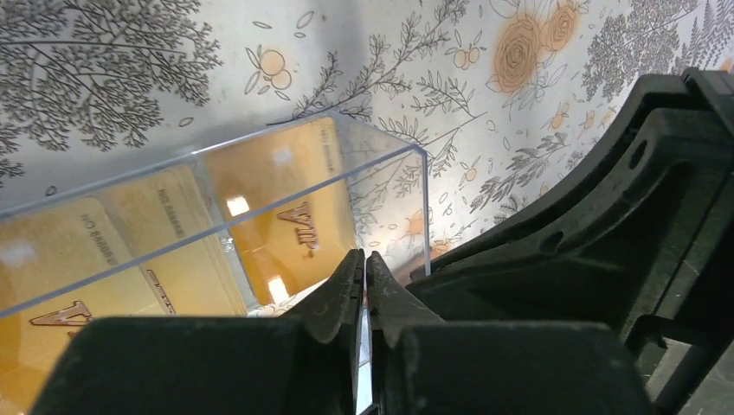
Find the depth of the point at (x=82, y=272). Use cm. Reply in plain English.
It's about 13.6 cm away.
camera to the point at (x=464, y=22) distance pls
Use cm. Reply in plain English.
Estimated at 19.2 cm.
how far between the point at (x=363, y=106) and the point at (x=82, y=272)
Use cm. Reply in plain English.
About 13.4 cm apart.
